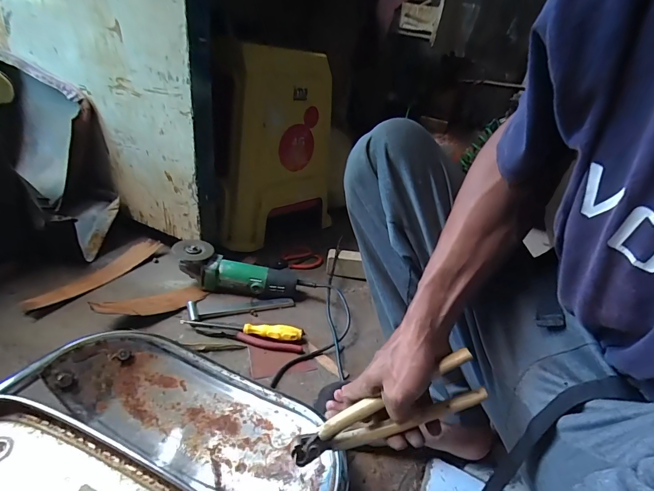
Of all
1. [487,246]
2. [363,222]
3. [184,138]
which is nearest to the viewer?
[487,246]

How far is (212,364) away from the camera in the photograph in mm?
569

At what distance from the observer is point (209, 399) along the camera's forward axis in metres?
0.536

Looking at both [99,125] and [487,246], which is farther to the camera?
[99,125]

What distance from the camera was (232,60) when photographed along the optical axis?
70.0 centimetres

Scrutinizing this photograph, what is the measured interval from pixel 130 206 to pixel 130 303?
0.309m

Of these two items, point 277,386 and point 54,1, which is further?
point 54,1

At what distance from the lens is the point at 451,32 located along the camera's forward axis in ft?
4.696

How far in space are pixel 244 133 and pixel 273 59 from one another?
0.550ft

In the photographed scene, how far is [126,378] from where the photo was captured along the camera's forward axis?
514 mm

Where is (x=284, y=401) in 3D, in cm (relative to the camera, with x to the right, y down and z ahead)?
(-6.2, 22.9, 52.8)

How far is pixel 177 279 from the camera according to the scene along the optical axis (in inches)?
31.00

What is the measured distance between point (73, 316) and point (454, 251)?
2.187 ft

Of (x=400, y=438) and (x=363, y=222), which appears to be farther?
(x=363, y=222)

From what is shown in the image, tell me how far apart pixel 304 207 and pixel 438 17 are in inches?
30.77

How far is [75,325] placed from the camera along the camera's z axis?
0.642 metres

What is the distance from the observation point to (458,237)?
0.361 meters

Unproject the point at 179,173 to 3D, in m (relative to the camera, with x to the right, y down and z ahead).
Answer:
(-0.300, -0.147, 0.733)

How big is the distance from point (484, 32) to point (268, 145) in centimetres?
116.3

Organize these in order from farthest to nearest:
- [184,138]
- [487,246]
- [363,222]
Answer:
[184,138] > [363,222] > [487,246]

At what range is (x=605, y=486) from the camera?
0.177m

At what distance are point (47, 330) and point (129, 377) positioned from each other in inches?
8.79

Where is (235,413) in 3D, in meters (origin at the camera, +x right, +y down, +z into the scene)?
(-0.133, 0.245, 0.523)
